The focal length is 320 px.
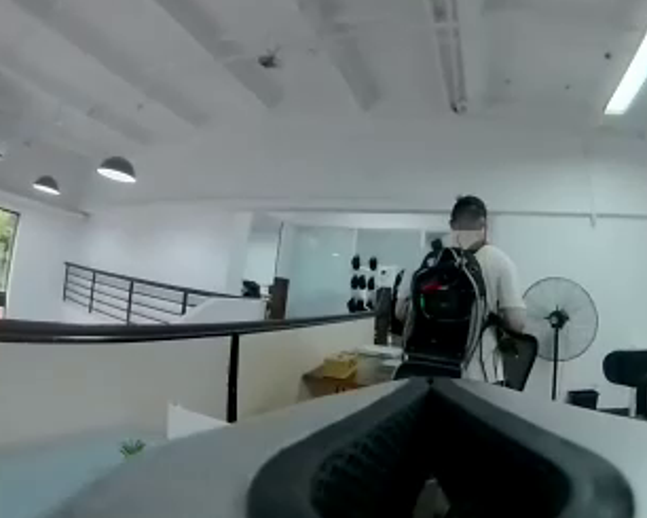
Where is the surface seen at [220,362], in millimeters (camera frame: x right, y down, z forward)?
(-415, 409, 1292)

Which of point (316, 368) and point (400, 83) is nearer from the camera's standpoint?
point (316, 368)

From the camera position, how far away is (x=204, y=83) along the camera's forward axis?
13.346 ft

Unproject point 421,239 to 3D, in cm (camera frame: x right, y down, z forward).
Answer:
(165.3, -31.2, 523.5)

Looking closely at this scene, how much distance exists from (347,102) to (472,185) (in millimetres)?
2047

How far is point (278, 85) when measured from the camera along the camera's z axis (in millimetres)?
4031

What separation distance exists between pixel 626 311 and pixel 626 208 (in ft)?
3.701

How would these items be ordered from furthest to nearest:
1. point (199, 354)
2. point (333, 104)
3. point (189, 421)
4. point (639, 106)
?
1. point (333, 104)
2. point (639, 106)
3. point (199, 354)
4. point (189, 421)

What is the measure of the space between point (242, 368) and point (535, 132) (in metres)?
3.629

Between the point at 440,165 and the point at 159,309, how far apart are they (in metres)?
4.797

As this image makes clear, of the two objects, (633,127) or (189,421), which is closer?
(189,421)

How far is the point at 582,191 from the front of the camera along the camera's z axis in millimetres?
2562

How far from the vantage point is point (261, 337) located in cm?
150.2

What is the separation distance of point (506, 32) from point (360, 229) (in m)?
4.075

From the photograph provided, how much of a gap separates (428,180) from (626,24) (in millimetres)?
2567

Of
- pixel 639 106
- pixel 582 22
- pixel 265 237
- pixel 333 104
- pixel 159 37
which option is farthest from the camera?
pixel 265 237

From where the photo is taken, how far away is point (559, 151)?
2.714m

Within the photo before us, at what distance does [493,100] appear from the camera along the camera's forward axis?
117.98 inches

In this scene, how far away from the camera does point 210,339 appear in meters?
1.250

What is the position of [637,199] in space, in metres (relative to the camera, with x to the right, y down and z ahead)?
(3.241, -0.560, 2.234)

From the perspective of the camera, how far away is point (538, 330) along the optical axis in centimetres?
251.4

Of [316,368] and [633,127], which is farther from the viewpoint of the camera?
[633,127]

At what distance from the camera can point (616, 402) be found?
7.221 feet
